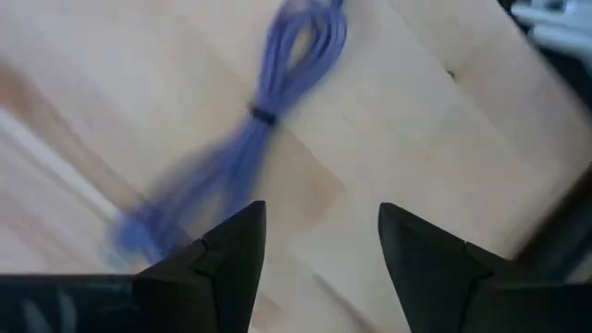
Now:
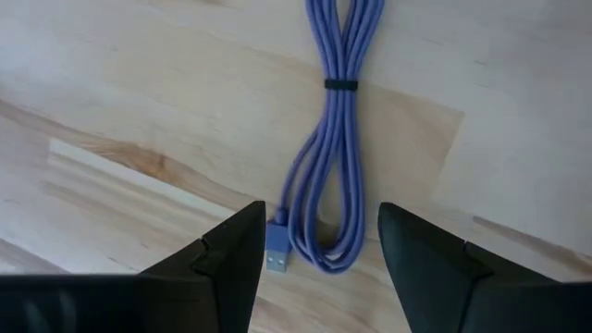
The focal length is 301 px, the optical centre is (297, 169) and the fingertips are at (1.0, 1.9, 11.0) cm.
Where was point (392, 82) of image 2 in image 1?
[306, 139]
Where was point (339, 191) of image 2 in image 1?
[216, 212]
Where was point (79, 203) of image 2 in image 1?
out of view
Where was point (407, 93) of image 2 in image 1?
[313, 154]
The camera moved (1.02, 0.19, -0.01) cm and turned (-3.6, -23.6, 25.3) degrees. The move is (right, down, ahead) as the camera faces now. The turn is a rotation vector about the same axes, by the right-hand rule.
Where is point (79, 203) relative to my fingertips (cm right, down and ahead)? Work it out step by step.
Same point in image 1: out of view, so can't triangulate
Depth ≈ 20.1 cm
Right of the camera ≈ -14.8 cm
Down from the camera ≈ 2.3 cm
From the fingertips = (right, down, depth) - fingertips = (-14.8, 2.3, 20.1) - (1.0, 1.9, 11.0) = (-15.8, 0.4, 9.1) cm
Between the fingers? no
